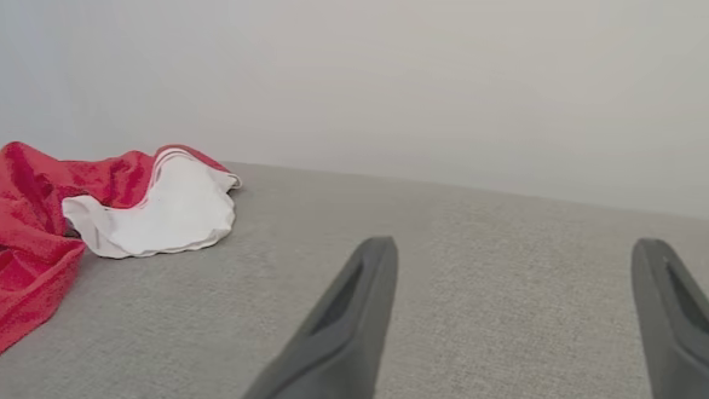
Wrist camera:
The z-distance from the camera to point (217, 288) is 40.6 centimetres.
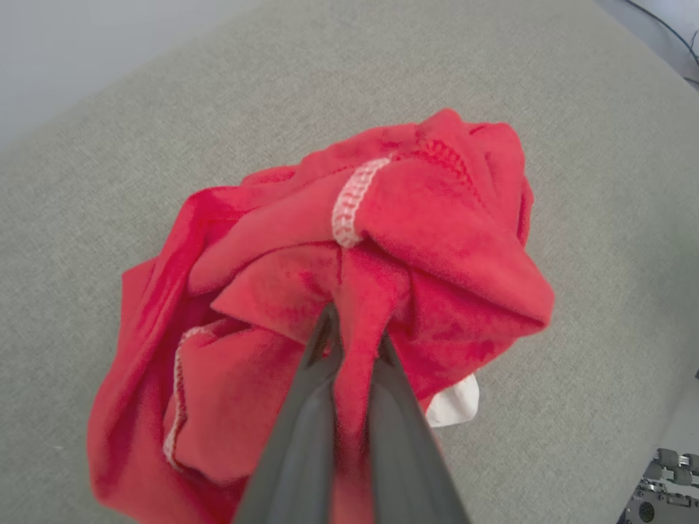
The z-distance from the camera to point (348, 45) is 30.2 centimetres.
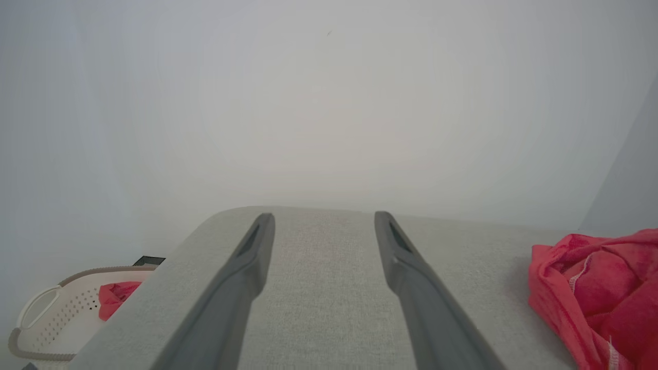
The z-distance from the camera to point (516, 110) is 57.7 centimetres.
